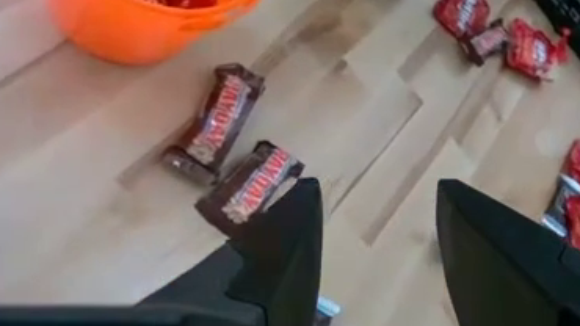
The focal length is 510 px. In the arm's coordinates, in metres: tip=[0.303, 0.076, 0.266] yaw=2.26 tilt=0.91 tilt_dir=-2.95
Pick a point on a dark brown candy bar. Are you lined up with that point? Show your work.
Dark brown candy bar: pixel (196, 155)
Where the gripper would land if lowered vertically: (130, 291)
Error right in the image ≈ 0.027 m
Error up in the image ≈ 0.089 m
Image right, in the arm's axes = (cos(yaw), sin(yaw)) = (cos(2.26), sin(2.26)) = (-0.636, 0.772)
Image up, in the arm's axes = (-sin(yaw), cos(yaw)) = (-0.772, -0.636)
Move = error right × image right + error up × image up = 0.027 × (-0.636, 0.772) + 0.089 × (-0.772, -0.636) = (-0.086, -0.036) m
New position = tip + move = (0.303, 0.076) + (-0.086, -0.036) = (0.217, 0.040) m
Distance to move = √((-0.086)² + (-0.036)²) = 0.093 m
Lined up (within 0.02 m)? 0.093 ≥ 0.02, so no
